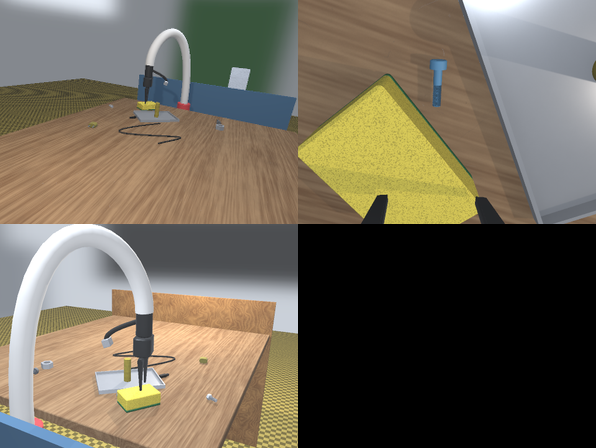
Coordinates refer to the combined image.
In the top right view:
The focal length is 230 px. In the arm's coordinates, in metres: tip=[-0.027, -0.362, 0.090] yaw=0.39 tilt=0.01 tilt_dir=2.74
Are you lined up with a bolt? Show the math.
Bolt: at (437, 79)
Going straight down, the gripper lands at: (431, 193)
Error right in the image ≈ 0.003 m
Error up in the image ≈ 0.067 m
Image right, in the arm's axes = (cos(yaw), sin(yaw)) = (cos(0.39), sin(0.39)) = (0.925, 0.380)
Image up, in the arm's axes = (-sin(yaw), cos(yaw)) = (-0.380, 0.925)
Move = error right × image right + error up × image up = 0.003 × (0.925, 0.380) + 0.067 × (-0.380, 0.925) = (-0.023, 0.063) m
Target = tip + move = (-0.027, -0.362) + (-0.023, 0.063) = (-0.050, -0.299) m
Distance to move = √((-0.023)² + 0.063²) = 0.067 m
Lined up (within 0.02 m)? 0.067 ≥ 0.02, so no
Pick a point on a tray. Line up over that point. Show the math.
Tray: at (552, 98)
Going straight down, the gripper lands at: (431, 193)
Error right in the image ≈ 0.085 m
Error up in the image ≈ 0.055 m
Image right, in the arm's axes = (cos(yaw), sin(yaw)) = (cos(0.39), sin(0.39)) = (0.925, 0.380)
Image up, in the arm's axes = (-sin(yaw), cos(yaw)) = (-0.380, 0.925)
Move = error right × image right + error up × image up = 0.085 × (0.925, 0.380) + 0.055 × (-0.380, 0.925) = (0.058, 0.083) m
Target = tip + move = (-0.027, -0.362) + (0.058, 0.083) = (0.031, -0.279) m
Distance to move = √(0.058² + 0.083²) = 0.101 m
Lined up to begin with (within 0.02 m)? 0.101 ≥ 0.02, so no
